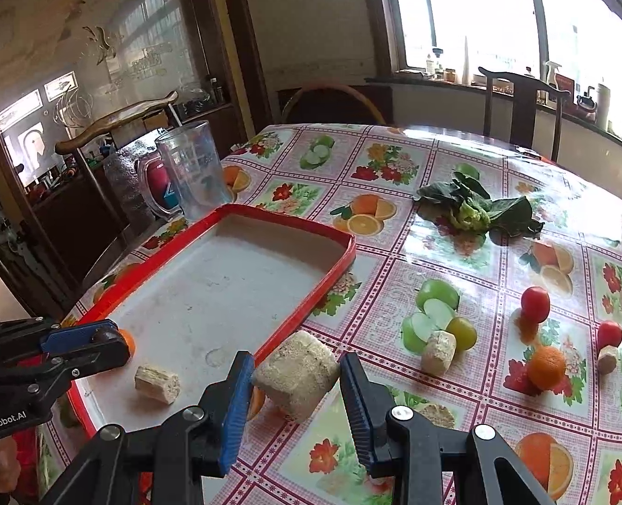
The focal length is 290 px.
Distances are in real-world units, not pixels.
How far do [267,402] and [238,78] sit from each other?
1.83 m

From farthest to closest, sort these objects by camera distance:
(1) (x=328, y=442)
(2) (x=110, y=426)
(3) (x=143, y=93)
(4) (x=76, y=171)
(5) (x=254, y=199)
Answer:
(3) (x=143, y=93)
(4) (x=76, y=171)
(5) (x=254, y=199)
(1) (x=328, y=442)
(2) (x=110, y=426)

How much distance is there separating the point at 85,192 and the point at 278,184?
0.99 meters

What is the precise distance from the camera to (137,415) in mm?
180

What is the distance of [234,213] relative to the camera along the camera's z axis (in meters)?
0.39

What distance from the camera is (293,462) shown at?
15.0cm

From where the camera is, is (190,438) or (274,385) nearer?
(190,438)

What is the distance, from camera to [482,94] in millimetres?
1075

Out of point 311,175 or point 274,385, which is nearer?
point 274,385

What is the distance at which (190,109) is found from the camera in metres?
1.28

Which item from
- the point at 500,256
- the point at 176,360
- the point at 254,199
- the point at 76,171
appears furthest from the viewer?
the point at 76,171

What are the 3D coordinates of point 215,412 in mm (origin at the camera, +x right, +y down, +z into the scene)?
(-29, 48, 74)

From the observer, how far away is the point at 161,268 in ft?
1.06

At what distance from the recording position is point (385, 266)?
289 millimetres

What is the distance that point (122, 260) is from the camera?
37.8cm

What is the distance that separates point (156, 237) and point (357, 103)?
1.52m

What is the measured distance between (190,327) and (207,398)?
0.19m

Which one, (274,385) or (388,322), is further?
(388,322)

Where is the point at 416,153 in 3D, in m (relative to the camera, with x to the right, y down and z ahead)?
(0.171, -0.164, 0.424)

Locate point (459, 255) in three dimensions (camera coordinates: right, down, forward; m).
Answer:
(0.164, -0.001, 0.287)

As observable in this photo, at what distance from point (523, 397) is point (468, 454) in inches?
6.43

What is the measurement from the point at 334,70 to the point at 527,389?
1.81 meters

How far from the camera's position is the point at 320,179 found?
0.44 m
